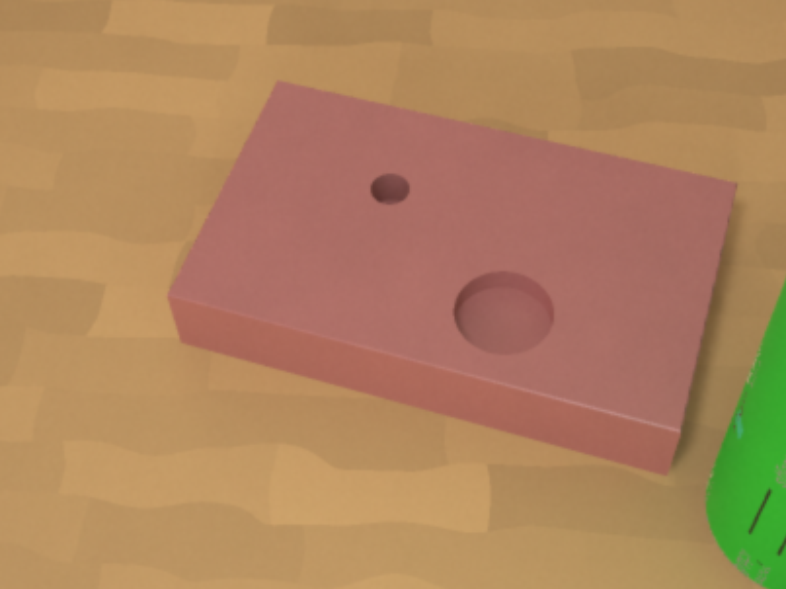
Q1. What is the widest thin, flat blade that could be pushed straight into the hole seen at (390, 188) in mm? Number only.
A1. 13

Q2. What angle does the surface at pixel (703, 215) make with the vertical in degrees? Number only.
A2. 90

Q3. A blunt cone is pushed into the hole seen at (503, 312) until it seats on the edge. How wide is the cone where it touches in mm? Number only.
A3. 30

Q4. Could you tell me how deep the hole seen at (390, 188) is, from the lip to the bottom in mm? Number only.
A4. 13

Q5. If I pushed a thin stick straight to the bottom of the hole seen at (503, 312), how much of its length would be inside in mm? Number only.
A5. 9

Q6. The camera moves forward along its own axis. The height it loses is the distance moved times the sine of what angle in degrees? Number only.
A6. 56

